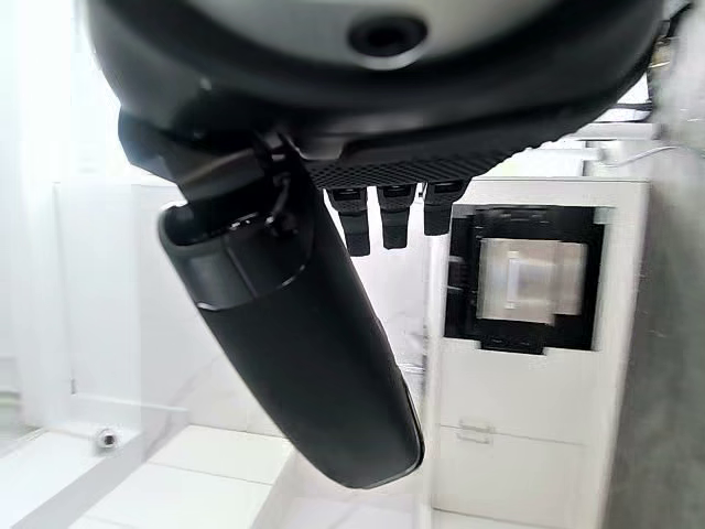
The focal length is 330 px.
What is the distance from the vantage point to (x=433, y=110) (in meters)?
0.05

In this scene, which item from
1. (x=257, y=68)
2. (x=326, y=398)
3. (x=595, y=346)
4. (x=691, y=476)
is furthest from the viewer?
(x=595, y=346)

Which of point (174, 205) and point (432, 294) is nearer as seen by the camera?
point (174, 205)

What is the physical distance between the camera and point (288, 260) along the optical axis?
0.204ft

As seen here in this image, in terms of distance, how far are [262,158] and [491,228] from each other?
115.1cm

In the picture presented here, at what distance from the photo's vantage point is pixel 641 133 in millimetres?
1117

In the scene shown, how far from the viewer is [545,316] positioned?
107.1cm

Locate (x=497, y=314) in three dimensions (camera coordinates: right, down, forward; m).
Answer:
(0.483, 0.133, 1.094)

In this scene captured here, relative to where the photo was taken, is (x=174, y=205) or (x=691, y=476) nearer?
(x=174, y=205)

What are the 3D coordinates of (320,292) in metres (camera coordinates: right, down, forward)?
(-0.006, 0.004, 0.067)

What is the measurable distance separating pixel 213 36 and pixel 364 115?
0.02m

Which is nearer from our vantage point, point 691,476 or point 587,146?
point 691,476

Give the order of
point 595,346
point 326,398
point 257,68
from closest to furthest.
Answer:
point 257,68 → point 326,398 → point 595,346

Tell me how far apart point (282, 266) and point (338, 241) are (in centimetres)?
1.6

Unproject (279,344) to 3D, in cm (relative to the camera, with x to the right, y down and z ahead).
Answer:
(-1.5, 1.5, 6.9)

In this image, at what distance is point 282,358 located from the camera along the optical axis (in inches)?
2.78

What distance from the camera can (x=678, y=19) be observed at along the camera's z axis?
1017mm

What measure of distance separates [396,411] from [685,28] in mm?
1576

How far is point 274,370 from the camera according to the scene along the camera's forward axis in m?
0.07

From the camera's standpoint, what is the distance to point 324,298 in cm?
6.8

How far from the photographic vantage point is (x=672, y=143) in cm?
104.3

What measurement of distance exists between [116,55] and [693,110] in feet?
4.82

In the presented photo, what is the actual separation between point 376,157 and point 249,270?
1.25 inches
